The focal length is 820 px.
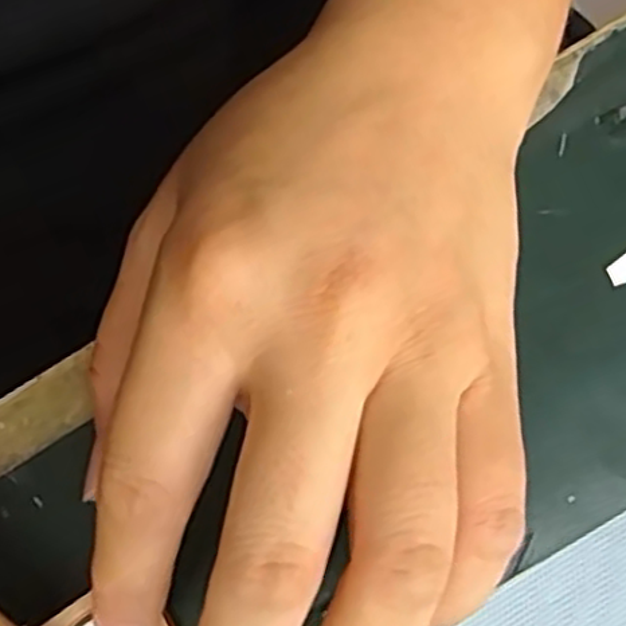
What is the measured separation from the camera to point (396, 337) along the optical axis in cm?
14.8

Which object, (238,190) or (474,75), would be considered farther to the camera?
(474,75)

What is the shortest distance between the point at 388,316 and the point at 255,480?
36 millimetres

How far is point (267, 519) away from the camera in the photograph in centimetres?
13.7

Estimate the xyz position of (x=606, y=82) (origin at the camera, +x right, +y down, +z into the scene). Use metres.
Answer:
(0.080, -0.063, 0.215)

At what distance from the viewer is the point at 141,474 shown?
5.98 inches

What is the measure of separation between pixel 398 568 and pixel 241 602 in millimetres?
26

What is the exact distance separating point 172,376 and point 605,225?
0.394ft

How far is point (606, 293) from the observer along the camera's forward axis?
20.1cm

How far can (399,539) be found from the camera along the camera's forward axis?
13.6 cm

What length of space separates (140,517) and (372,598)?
1.81 inches

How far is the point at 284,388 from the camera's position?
14.1 cm

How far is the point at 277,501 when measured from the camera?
137 millimetres

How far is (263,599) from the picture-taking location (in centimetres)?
13.7

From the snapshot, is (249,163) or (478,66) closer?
(249,163)

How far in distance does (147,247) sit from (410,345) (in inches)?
2.72

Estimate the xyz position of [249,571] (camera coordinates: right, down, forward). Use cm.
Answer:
(-1.0, 4.1, 13.7)

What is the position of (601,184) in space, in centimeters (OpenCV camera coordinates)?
(7.5, -3.4, 20.9)

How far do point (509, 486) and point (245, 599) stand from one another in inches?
2.04

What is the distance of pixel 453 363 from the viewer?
0.154m
